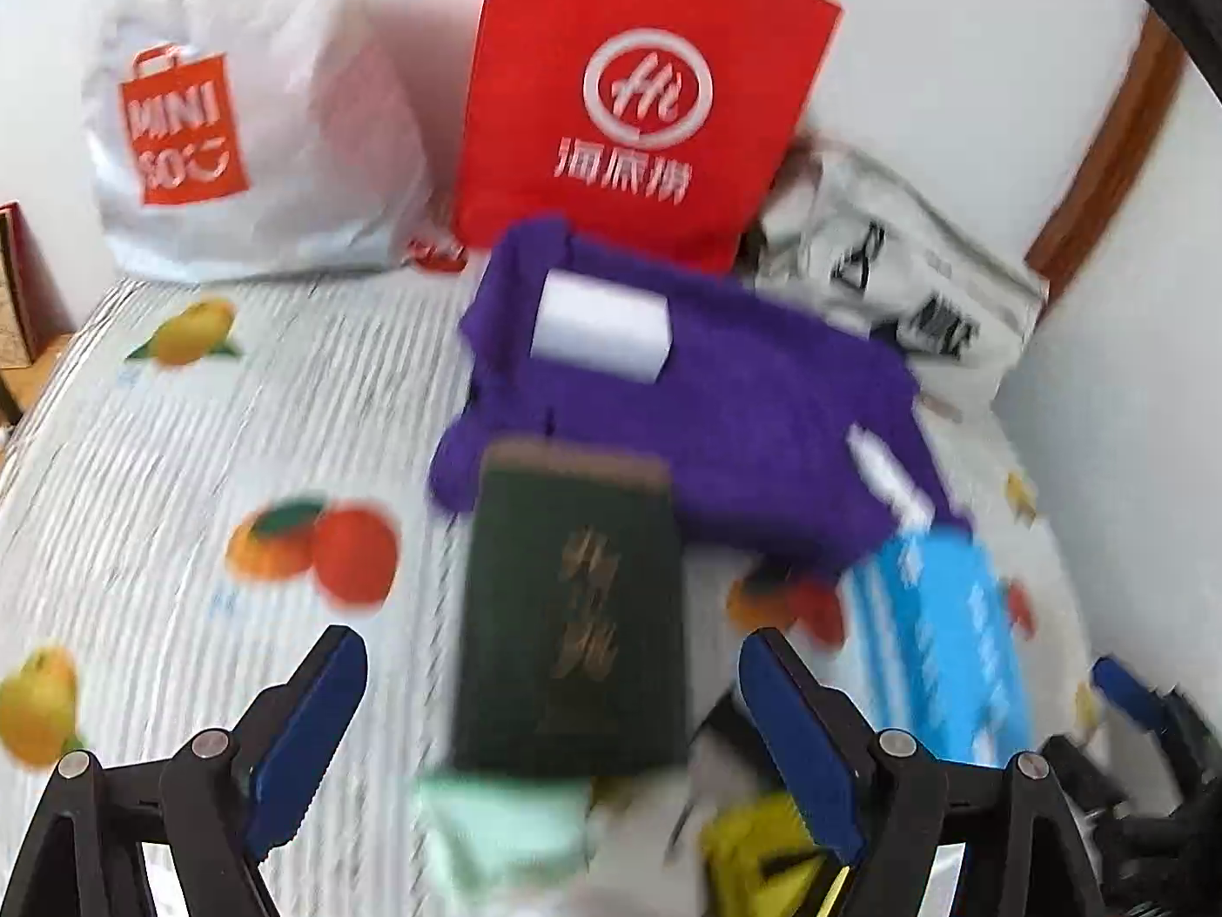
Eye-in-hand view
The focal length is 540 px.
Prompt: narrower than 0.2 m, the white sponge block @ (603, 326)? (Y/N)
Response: Y

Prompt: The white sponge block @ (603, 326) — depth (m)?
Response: 0.305 m

